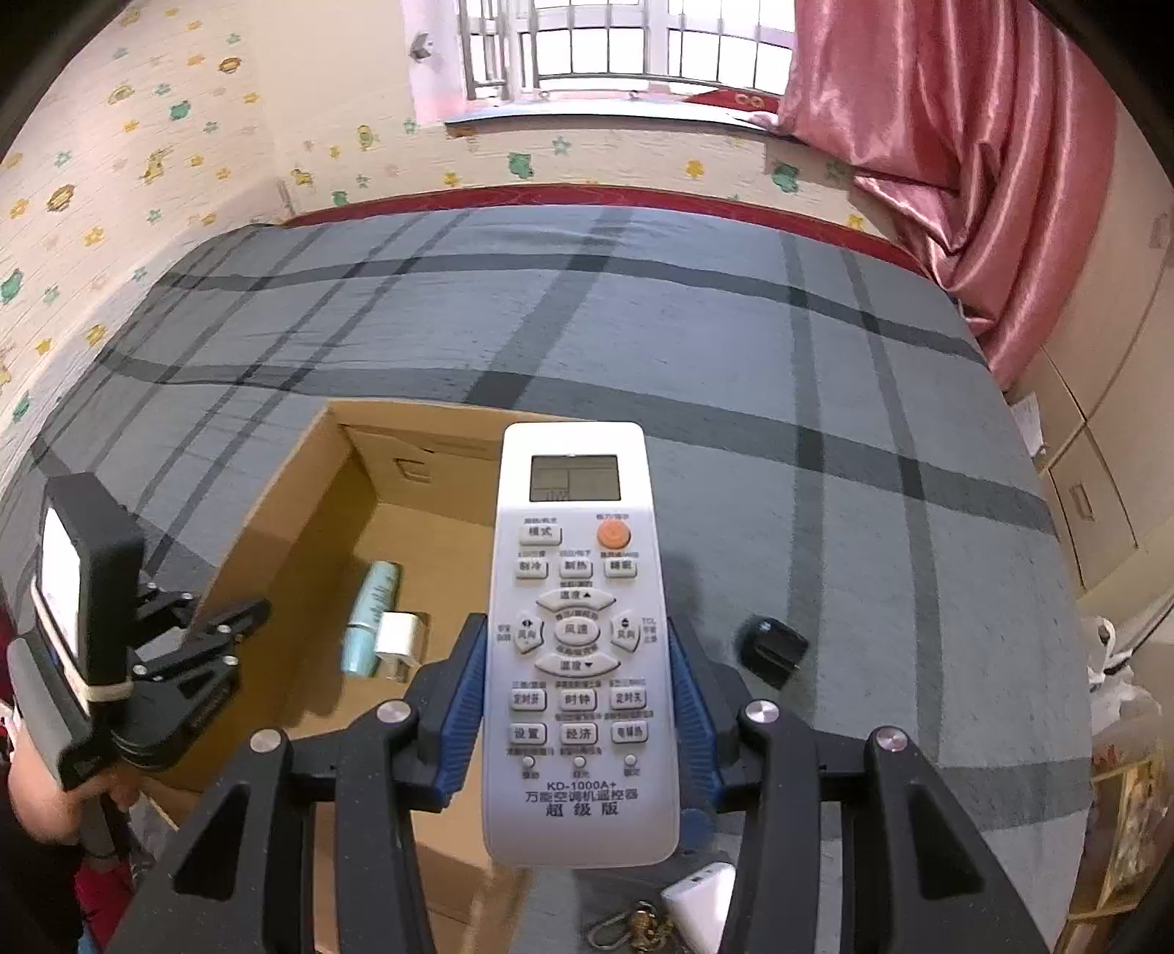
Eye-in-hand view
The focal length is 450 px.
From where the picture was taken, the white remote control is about four inches away.
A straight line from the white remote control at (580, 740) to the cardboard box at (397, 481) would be eleven inches long.
